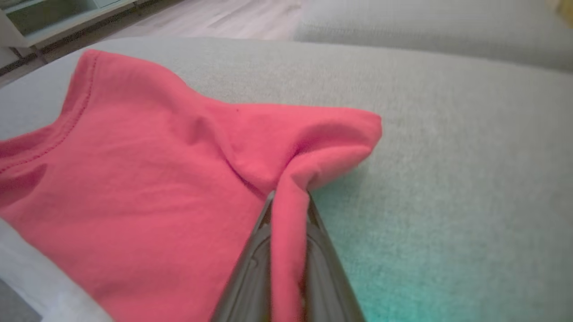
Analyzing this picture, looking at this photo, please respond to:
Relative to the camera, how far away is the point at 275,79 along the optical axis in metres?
0.21

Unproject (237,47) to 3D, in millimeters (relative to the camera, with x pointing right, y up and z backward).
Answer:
(-65, 170, -283)

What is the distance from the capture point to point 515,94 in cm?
17.2

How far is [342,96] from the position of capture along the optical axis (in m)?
0.18

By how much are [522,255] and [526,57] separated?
45.4 cm

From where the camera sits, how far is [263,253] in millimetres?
70

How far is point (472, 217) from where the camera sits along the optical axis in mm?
108

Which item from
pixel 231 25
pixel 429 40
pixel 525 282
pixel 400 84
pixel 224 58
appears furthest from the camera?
pixel 231 25

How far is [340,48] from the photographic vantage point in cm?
25.7

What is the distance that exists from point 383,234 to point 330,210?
1.11 inches

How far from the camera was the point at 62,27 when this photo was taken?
1.36 meters

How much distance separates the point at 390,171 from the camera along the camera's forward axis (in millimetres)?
129

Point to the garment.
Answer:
(157, 179)

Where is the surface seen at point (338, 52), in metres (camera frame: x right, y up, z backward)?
(0.058, 0.142, -0.247)

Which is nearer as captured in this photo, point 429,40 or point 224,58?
point 224,58

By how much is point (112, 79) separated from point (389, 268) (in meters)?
0.21

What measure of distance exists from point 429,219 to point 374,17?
46.4 centimetres

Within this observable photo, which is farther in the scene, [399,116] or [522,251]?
[399,116]
